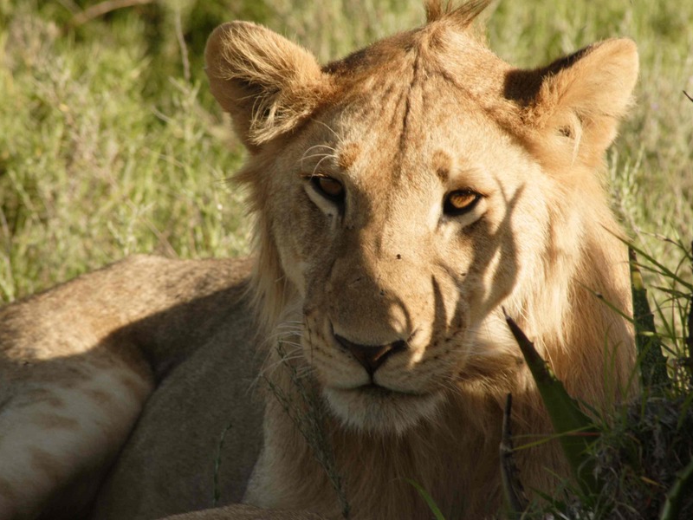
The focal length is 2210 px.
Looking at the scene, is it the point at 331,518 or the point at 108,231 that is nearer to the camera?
the point at 331,518

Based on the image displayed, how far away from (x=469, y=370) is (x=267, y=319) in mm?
1281

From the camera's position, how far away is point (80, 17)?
16.3 metres

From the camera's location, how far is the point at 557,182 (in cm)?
618

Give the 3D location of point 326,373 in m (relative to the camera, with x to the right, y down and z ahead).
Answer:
(-0.05, 0.29, 5.56)

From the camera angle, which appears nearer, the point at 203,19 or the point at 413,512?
the point at 413,512

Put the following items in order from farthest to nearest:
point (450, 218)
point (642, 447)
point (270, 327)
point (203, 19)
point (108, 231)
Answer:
point (203, 19), point (108, 231), point (270, 327), point (450, 218), point (642, 447)

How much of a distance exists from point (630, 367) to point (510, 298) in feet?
1.77

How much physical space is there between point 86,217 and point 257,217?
4799 millimetres

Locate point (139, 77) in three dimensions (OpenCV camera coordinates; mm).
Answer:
(-1449, -1274, 15437)

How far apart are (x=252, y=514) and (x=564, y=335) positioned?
1017 millimetres

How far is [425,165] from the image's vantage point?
227 inches

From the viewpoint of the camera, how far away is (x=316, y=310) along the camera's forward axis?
224 inches

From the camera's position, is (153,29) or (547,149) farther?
(153,29)

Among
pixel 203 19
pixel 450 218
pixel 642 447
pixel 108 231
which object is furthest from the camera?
pixel 203 19

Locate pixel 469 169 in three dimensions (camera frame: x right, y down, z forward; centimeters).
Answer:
(32, -24, 580)

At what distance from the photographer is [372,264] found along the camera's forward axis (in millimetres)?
5512

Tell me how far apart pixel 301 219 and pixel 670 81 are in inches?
247

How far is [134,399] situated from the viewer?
889cm

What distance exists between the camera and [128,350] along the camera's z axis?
30.0 ft

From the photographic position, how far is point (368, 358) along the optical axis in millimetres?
5246

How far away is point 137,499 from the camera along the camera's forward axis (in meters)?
8.45

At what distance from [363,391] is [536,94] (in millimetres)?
1110
